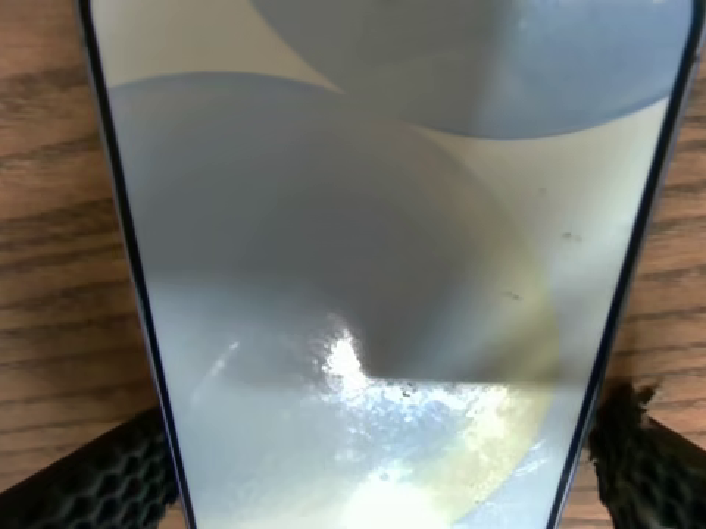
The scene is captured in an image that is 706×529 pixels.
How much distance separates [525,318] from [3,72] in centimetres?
8.5

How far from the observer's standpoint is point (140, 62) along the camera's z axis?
0.062 meters

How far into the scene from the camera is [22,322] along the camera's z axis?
0.088 metres

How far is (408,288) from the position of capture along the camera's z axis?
0.072 m

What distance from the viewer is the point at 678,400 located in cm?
9.0

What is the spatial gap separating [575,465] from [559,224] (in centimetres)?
5.4

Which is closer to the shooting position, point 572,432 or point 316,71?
point 316,71

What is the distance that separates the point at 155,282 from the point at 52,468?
0.029m

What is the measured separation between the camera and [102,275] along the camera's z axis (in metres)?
0.083

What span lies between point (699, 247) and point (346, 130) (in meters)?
0.062

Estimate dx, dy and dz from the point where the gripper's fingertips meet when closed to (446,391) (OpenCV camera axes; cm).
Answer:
(1.3, -1.2, -1.5)

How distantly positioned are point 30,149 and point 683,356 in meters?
0.116

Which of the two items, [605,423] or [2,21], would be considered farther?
[605,423]

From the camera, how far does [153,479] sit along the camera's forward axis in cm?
8.7

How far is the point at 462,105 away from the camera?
0.061 m

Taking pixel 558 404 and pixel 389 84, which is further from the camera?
pixel 558 404

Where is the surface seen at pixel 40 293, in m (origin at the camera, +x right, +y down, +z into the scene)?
(-0.054, 0.005, 0.085)

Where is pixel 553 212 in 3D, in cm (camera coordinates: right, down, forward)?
(2.8, -0.7, 6.7)

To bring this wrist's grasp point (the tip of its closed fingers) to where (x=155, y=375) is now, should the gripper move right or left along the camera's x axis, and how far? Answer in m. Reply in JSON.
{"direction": "left", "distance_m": 0.039}

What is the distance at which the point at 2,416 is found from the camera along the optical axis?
0.098 m

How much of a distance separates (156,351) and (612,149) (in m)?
0.077

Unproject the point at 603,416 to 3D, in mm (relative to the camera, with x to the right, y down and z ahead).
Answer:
(50, 30, 92)

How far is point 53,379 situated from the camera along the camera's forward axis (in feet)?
0.306

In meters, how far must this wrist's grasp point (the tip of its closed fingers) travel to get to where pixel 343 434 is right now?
0.012
